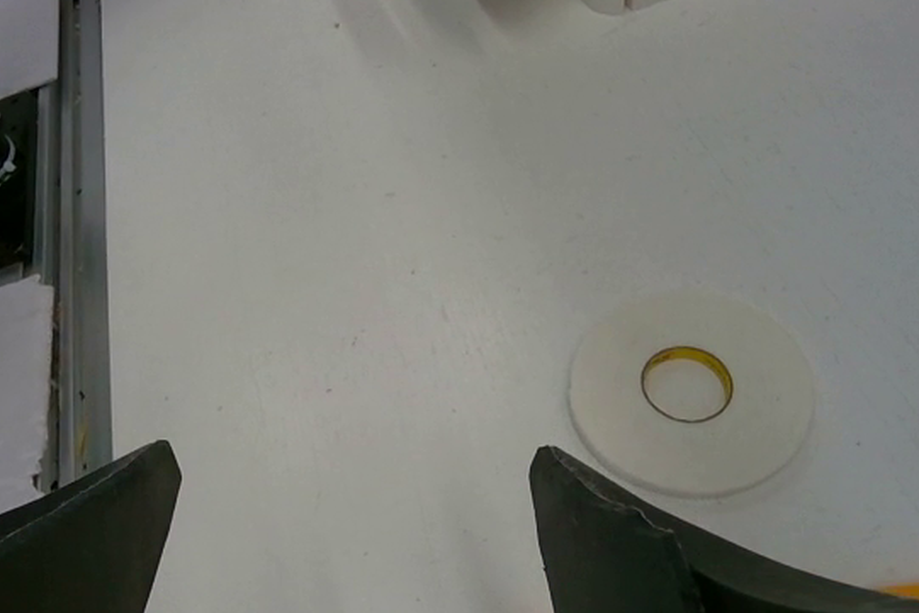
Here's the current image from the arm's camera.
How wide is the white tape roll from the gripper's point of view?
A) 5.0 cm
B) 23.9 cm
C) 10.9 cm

C

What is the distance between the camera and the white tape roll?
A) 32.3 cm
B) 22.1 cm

A

